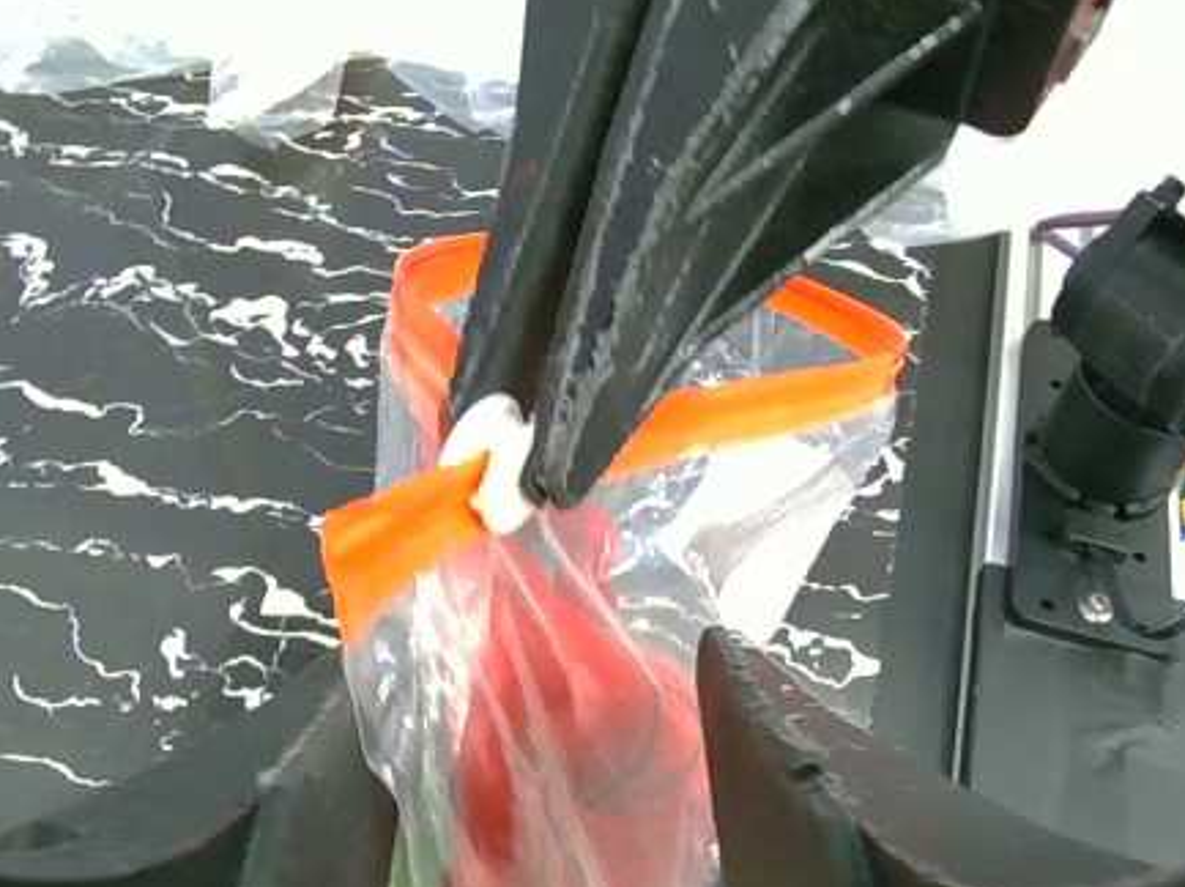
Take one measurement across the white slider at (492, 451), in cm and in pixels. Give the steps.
True size ≈ 1.5 cm
Opposite edges: (466, 412), (532, 510)
Size in pixels = √((532 - 466)² + (510 - 412)²) = 118 px
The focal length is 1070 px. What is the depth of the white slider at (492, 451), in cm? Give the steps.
Distance from the camera = focal length × true size / size in pixels = 1070 × 1.5 / 118 = 13.6 cm
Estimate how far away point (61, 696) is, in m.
0.435
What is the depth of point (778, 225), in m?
0.146
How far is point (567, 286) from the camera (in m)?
0.127
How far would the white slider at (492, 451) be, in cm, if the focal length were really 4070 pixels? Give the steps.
Distance from the camera = focal length × true size / size in pixels = 4070 × 1.5 / 118 = 51.7 cm
